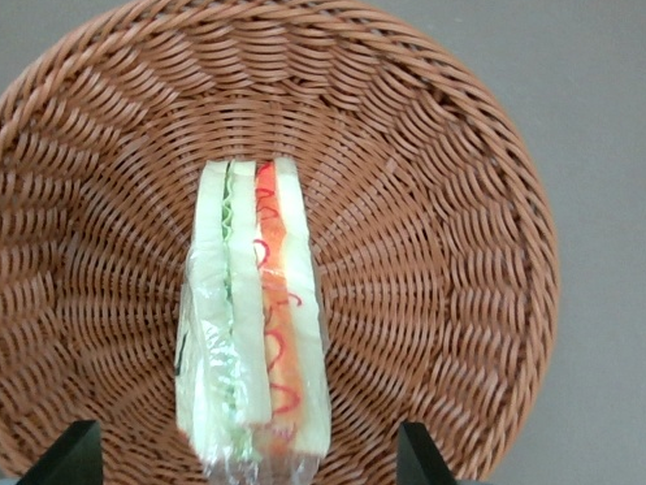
> is pixel [46, 359] behind the wrapped sandwich @ [251, 354] depth-wise
yes
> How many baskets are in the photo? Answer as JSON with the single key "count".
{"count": 1}
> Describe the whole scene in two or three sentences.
A round, brown woven basket sits on a plain grey surface, seen from above. Inside it is a pale-bread sandwich pack in clear wrapping, with green and orange-red fillings showing between the slices. Two dark gripper fingertips poke in at the bottom edge of the view.
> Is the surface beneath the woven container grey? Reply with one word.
Yes
> Compute the depth of the basket @ [29, 276] in camera coordinates. Use mm.
About 253 mm.
